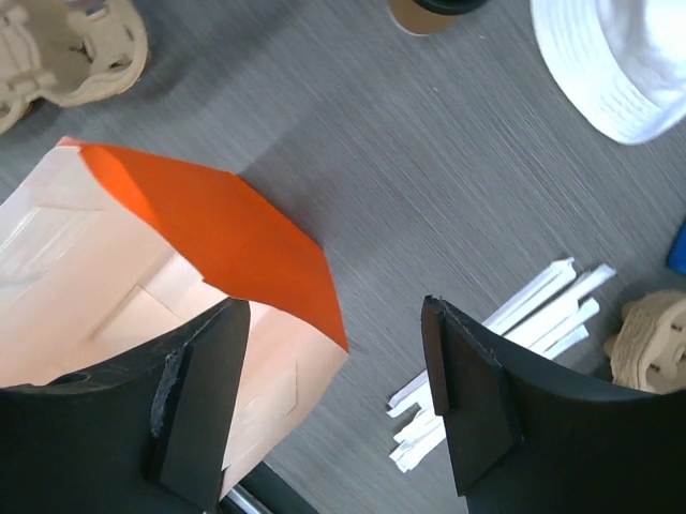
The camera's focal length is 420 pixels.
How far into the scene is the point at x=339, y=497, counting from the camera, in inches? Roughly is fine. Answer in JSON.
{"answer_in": 17}
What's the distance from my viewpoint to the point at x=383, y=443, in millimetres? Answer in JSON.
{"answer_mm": 439}
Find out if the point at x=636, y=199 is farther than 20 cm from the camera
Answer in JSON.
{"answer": true}
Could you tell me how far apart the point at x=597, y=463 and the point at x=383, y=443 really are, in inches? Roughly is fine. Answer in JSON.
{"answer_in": 16}
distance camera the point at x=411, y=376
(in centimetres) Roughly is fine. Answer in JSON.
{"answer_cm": 43}
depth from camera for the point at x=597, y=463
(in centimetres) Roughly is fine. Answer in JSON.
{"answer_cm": 6}
